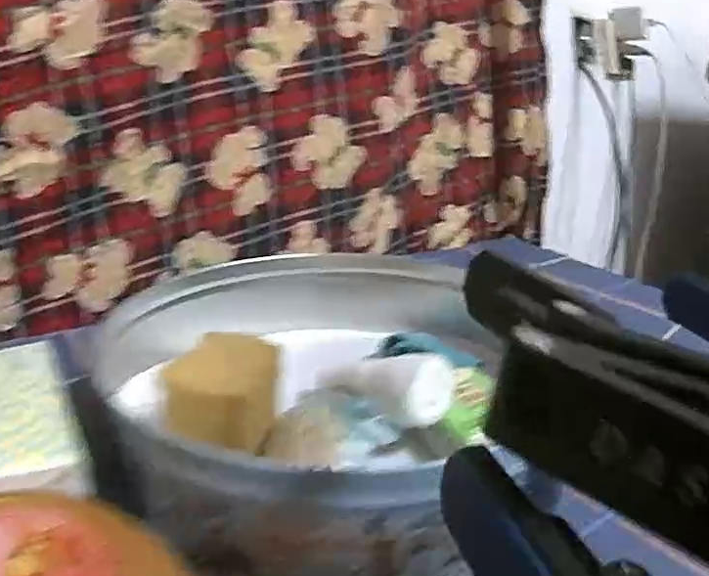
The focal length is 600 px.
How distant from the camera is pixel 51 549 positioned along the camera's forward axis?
158mm

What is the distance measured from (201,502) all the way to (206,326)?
21.5cm

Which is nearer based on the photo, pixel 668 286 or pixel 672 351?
pixel 672 351

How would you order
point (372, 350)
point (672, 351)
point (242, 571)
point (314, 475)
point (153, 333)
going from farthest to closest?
point (372, 350) → point (153, 333) → point (242, 571) → point (314, 475) → point (672, 351)

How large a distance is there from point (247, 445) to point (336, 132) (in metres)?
0.39

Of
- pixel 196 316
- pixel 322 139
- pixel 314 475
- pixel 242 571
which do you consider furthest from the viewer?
pixel 322 139

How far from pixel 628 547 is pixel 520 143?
547 mm

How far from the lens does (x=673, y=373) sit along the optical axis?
9.5 cm

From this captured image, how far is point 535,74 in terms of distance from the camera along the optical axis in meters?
0.69

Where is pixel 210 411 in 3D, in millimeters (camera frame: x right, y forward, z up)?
(-59, 243, -52)

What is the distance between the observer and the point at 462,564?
0.723ft

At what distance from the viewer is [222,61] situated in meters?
0.48

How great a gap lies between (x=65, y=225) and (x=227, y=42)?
212 mm

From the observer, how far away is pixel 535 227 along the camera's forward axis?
0.76m

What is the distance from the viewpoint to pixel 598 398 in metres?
0.09

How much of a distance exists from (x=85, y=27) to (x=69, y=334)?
9.90 inches

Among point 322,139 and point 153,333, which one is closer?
point 153,333

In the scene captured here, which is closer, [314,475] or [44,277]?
[314,475]

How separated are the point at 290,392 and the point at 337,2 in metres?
0.38

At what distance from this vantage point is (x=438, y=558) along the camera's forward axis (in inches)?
8.37

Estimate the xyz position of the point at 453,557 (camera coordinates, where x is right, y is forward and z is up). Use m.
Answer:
(0.044, 0.216, -0.103)

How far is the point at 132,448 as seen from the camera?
0.22 meters

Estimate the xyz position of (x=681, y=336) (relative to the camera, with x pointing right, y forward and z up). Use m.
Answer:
(0.287, 0.461, -0.041)
